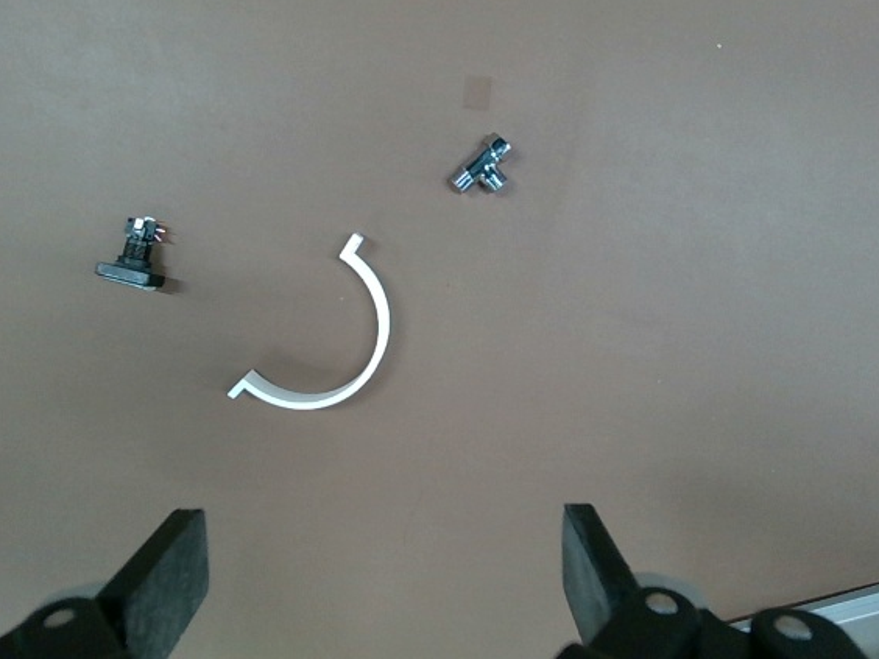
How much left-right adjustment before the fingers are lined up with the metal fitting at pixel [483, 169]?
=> To line the gripper up with the metal fitting at pixel [483, 169], it needs to move 0.061 meters to the right.
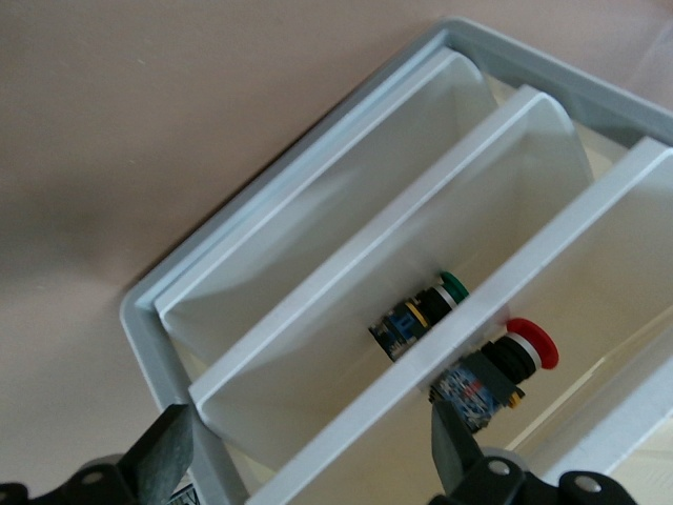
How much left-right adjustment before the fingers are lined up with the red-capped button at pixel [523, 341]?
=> To line the gripper up with the red-capped button at pixel [523, 341], it needs to move 0.123 meters to the right.
